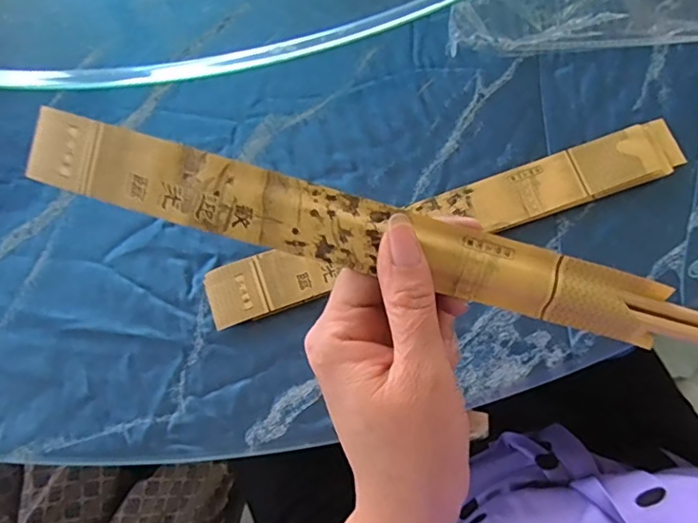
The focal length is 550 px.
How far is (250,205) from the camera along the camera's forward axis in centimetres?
21.7

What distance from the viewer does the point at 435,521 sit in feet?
0.674

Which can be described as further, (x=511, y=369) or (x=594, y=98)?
(x=594, y=98)

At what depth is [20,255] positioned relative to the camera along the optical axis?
33.4 centimetres

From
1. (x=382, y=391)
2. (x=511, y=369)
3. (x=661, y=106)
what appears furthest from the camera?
(x=661, y=106)

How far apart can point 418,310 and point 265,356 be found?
13.1cm

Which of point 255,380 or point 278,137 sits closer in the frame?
point 255,380

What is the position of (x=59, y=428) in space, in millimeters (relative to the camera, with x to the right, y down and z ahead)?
(-154, 89, 305)

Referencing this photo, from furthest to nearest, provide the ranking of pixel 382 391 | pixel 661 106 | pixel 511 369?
1. pixel 661 106
2. pixel 511 369
3. pixel 382 391

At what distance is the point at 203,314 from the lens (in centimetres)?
31.7

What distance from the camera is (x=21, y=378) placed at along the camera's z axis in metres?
0.313

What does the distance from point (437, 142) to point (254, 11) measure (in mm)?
147

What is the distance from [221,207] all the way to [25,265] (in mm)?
179

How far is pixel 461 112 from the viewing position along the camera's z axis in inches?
13.21

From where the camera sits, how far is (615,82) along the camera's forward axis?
332 millimetres

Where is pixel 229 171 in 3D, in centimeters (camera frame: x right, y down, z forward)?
(-4.6, -3.5, 21.8)

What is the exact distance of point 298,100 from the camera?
34.5cm

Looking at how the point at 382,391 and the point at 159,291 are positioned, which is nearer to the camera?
the point at 382,391

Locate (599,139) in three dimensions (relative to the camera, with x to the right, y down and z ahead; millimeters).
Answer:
(146, -71, 315)

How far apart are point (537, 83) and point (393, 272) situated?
0.657ft

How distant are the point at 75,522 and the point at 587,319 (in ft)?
1.625

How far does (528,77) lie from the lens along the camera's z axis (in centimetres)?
33.7
